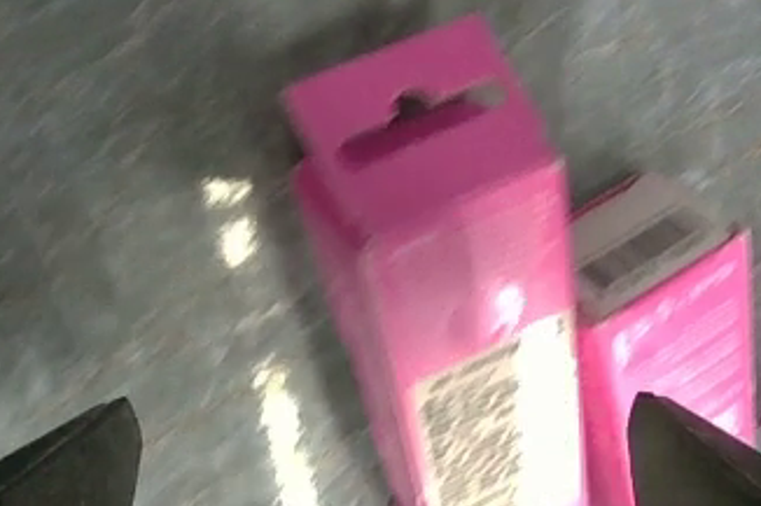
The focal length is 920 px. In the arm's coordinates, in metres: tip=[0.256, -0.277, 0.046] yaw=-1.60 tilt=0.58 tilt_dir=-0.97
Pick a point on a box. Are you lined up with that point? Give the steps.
Box: pixel (433, 199)
Where the gripper would land: (291, 315)
Gap right in the image ≈ 0.012 m
Gap up in the image ≈ 0.034 m
Image right, in the arm's axes = (cos(yaw), sin(yaw)) = (cos(-1.60), sin(-1.60)) = (-0.029, -1.000)
Image up, in the arm's axes = (-sin(yaw), cos(yaw)) = (1.000, -0.029)
Move = gap right * image right + gap up * image up = 0.012 * (-0.029, -1.000) + 0.034 * (1.000, -0.029) = (0.034, -0.013) m
Target = tip + move = (0.256, -0.277) + (0.034, -0.013) = (0.290, -0.290) m
Length of the move = sqrt(0.034^2 + (-0.013)^2) = 0.036 m
Lined up (within 0.02 m)? 0.036 >= 0.02, so no
